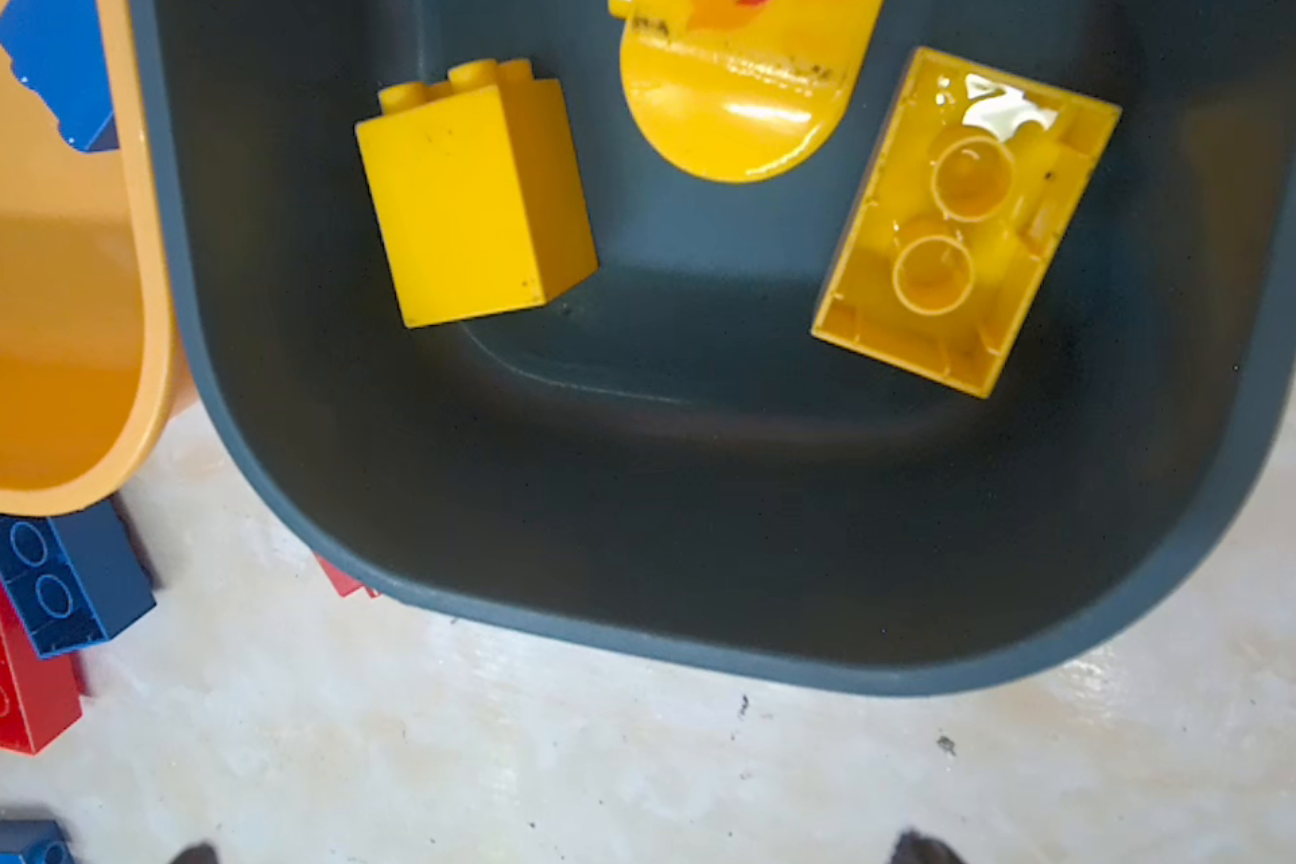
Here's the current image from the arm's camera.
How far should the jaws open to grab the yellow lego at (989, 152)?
3.2 centimetres
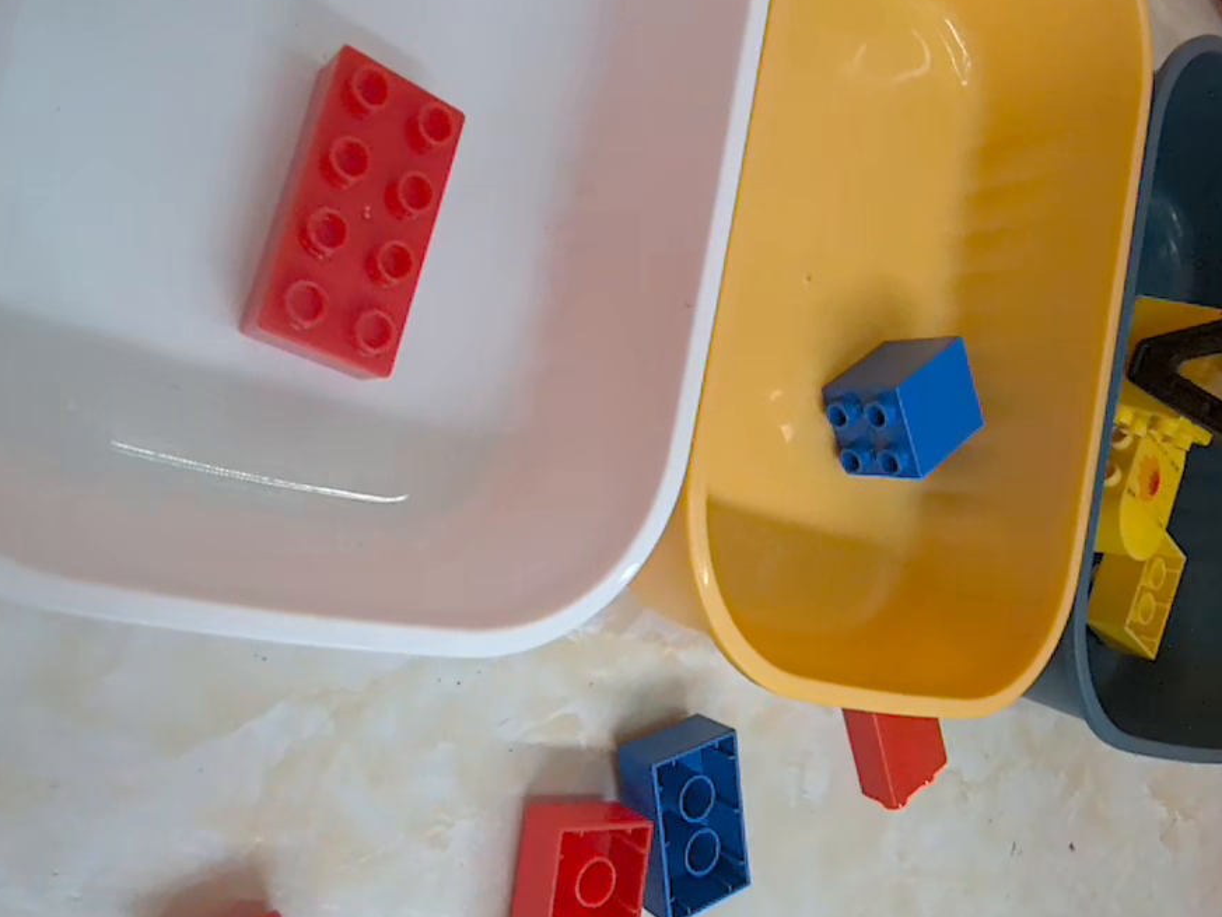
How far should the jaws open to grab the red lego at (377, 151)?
3.3 centimetres
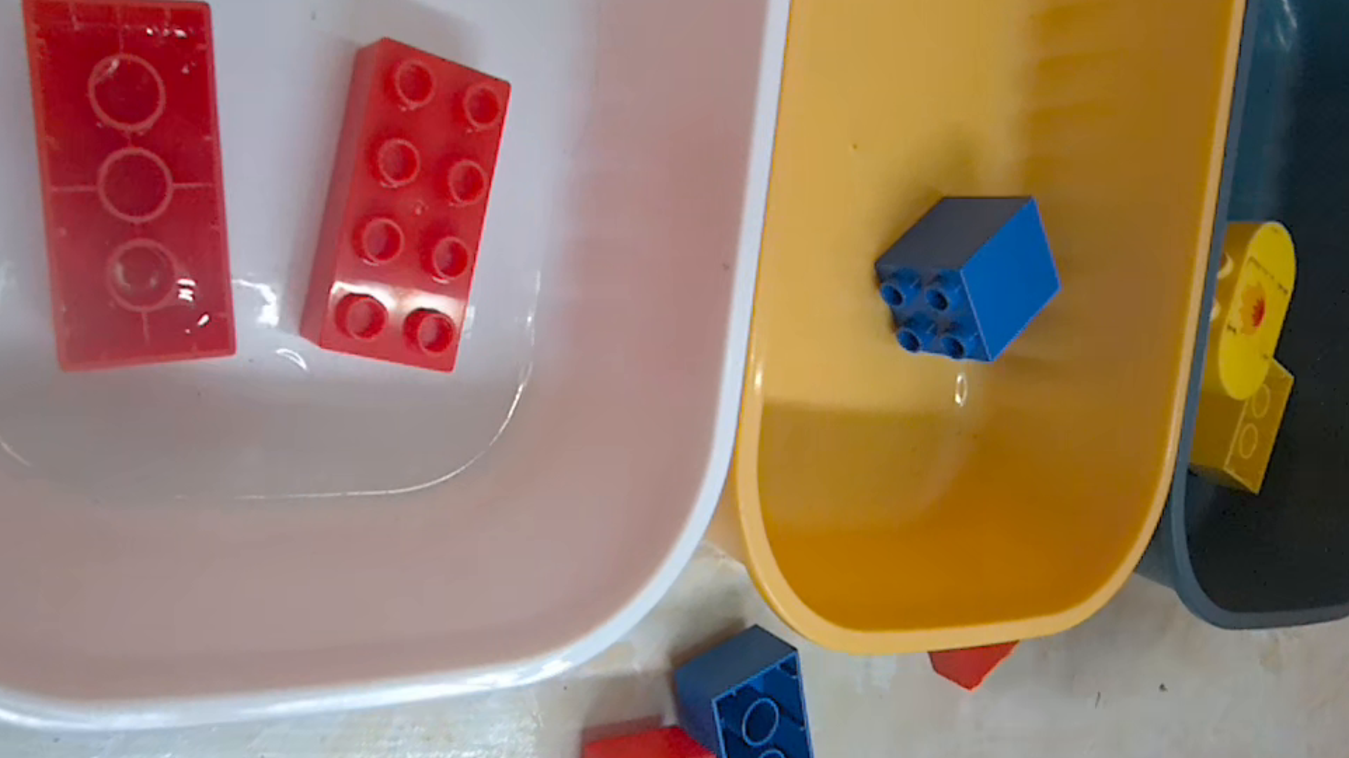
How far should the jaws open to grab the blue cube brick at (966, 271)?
5.1 centimetres
